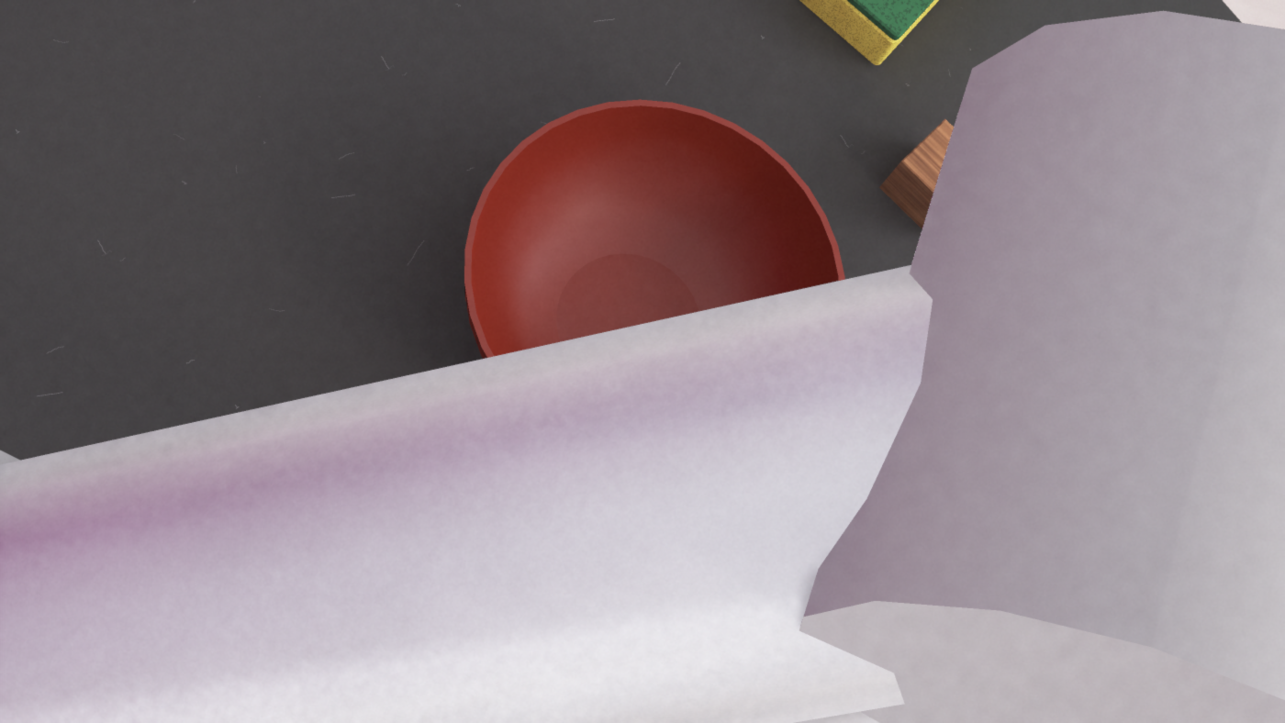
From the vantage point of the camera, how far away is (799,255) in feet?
3.316

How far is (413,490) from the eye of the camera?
412mm

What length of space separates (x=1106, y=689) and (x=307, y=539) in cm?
15.2

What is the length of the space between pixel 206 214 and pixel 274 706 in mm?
605

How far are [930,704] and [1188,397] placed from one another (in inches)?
3.41

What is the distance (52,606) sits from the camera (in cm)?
42.9

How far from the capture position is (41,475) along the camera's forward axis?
453 mm

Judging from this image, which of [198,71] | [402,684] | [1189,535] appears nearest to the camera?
[1189,535]

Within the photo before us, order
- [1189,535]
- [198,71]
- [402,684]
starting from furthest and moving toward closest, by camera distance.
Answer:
[198,71] > [402,684] > [1189,535]

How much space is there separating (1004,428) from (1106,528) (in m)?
0.026

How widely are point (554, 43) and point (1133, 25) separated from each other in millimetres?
684

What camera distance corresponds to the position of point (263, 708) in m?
0.420

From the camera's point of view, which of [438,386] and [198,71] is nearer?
[438,386]

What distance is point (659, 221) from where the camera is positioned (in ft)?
3.392

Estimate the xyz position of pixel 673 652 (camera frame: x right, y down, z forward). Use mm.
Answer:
(6, 54, 403)

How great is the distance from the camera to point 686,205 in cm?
103.1

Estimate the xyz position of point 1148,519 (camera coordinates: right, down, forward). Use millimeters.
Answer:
(82, 26, 353)

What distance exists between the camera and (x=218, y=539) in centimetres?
42.2

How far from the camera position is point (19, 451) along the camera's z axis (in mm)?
943

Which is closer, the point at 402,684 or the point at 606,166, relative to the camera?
the point at 402,684

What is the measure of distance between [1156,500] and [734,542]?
0.079 metres

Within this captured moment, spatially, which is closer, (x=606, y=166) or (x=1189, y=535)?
(x=1189, y=535)

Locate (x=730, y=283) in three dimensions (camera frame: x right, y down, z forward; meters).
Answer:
(0.042, -0.037, 1.032)
